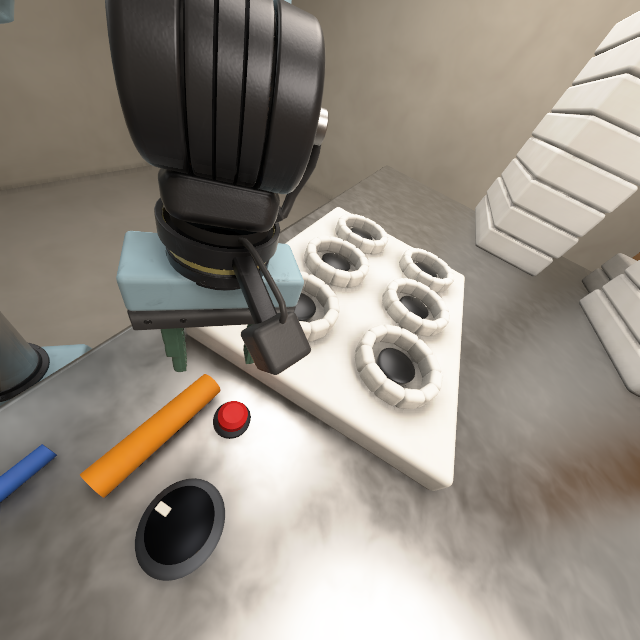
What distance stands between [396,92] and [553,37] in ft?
3.608

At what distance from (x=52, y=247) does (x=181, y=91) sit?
6.796 ft

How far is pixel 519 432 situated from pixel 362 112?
305.0 cm

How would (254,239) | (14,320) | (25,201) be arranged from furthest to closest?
(25,201), (14,320), (254,239)

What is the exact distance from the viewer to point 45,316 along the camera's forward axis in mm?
1219

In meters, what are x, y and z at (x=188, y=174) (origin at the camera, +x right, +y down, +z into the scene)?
(-0.064, -0.071, 0.125)

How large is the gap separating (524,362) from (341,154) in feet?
9.545

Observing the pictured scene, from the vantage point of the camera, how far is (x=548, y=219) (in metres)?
1.019

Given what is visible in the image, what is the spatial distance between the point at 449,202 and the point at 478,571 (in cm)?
169.1

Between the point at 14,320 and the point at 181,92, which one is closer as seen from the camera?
the point at 181,92

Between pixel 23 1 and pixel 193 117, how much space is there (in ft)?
8.309

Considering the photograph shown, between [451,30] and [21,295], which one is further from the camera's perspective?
[451,30]

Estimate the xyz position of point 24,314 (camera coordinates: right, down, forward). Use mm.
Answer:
(-1377, -26, 1195)

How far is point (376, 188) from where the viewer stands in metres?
1.286

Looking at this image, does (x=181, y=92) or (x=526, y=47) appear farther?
(x=526, y=47)

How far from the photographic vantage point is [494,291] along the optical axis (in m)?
0.938

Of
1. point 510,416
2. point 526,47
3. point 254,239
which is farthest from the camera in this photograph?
point 526,47

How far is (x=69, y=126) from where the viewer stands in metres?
1.758

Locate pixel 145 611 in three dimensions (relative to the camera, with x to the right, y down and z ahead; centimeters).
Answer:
(-16.6, 27.7, 24.4)

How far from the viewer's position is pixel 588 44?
178.8cm

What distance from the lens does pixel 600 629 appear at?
13.79 inches

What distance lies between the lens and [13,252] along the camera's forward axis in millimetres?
1382

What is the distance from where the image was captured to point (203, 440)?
34.9 centimetres
